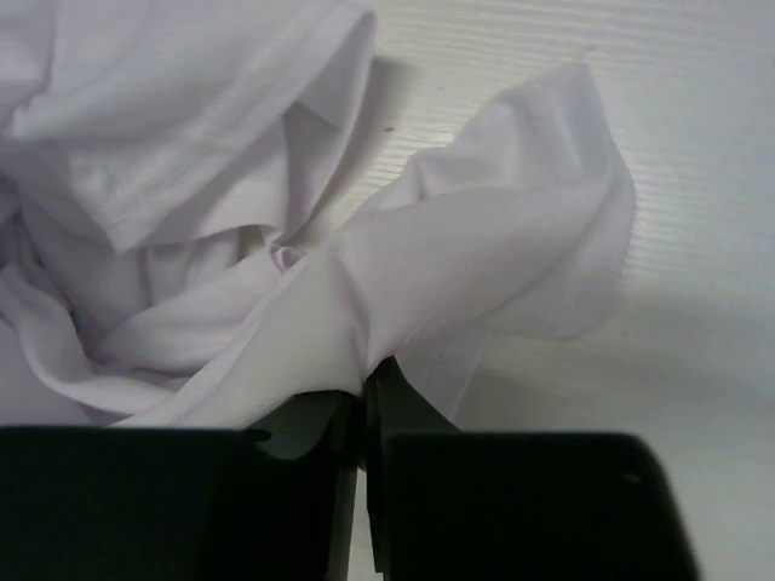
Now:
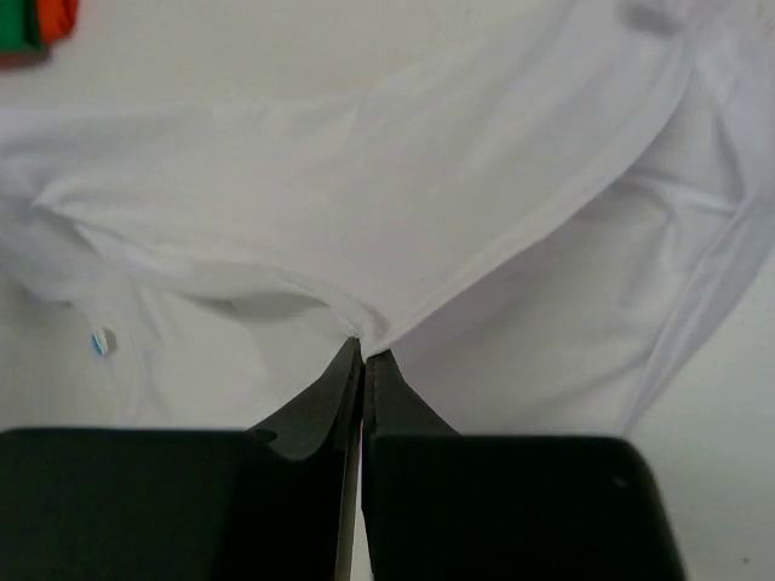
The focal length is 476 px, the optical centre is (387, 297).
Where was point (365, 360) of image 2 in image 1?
on the gripper
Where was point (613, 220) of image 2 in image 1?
hidden
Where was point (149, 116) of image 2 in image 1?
out of view
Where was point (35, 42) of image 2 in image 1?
out of view
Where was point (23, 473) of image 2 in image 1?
on the gripper
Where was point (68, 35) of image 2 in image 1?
out of view
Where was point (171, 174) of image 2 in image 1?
out of view
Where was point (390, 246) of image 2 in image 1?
hidden
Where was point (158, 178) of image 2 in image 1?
out of view
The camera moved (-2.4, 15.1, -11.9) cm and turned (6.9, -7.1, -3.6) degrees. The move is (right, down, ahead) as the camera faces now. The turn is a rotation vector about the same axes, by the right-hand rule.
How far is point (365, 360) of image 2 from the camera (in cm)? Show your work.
In image 1: it moves with the camera, so can't triangulate
Depth ≈ 12.3 cm
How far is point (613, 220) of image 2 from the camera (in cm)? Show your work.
In image 1: hidden, so can't triangulate
Depth ≈ 25.7 cm
